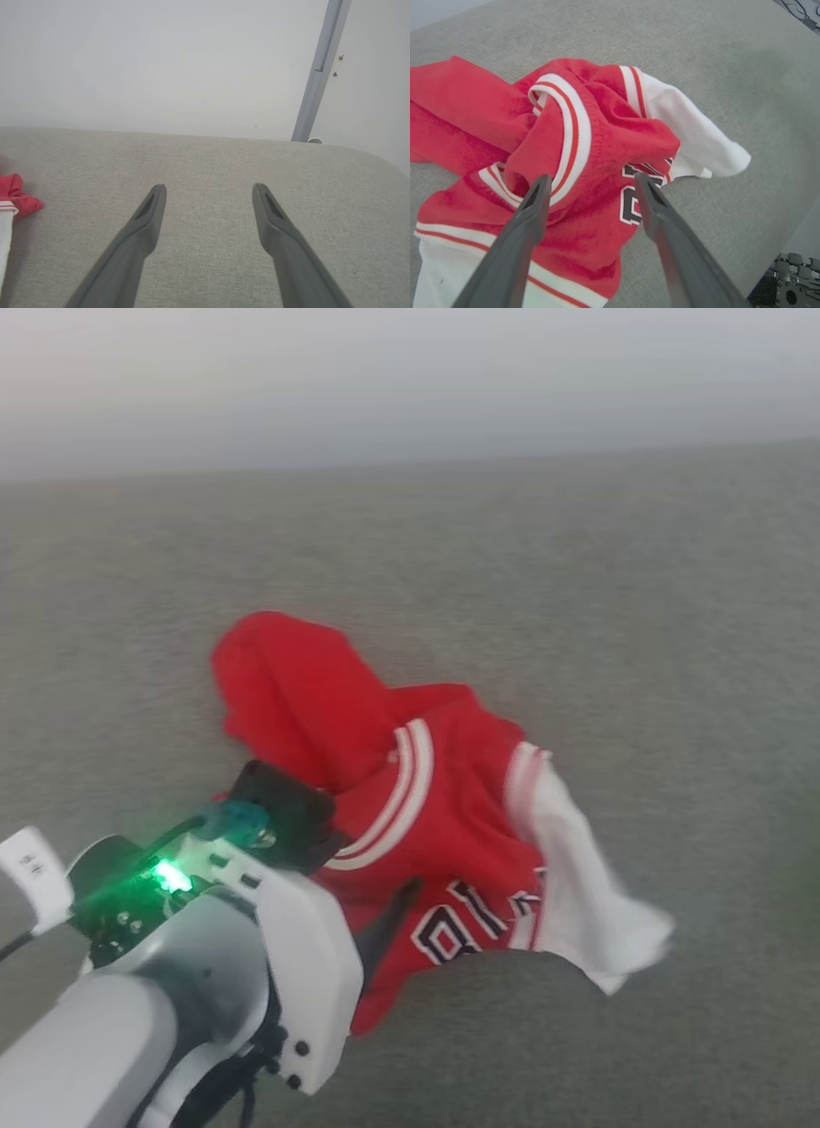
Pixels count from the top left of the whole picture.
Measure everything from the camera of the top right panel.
**Say the depth of the garment at (x=586, y=129). I need it in centimeters. Tell me briefly.**
Estimated at 12.4 cm.

**Which of the spot at (x=693, y=113) and the spot at (x=552, y=16) is the camera farther from? Tell me briefly.**
The spot at (x=552, y=16) is the farther one.

**How far away from the viewer does the spot at (x=552, y=264) sit? I need it in centimeters. Tell me briefly.**
The depth is 14.9 cm.

**Which is closer to the camera if you compare the spot at (x=573, y=113) and the spot at (x=643, y=191)? Tell me briefly.**
The spot at (x=643, y=191), by the look of it.

**Quick one: depth of the spot at (x=570, y=132)? I need it in centimeters. Tell me briefly.**
I'd estimate 12.3 cm.

**camera to the spot at (x=749, y=178) distance pls
I need it in centimeters. Tell me briefly.**
The camera is 24.7 cm from the spot at (x=749, y=178).

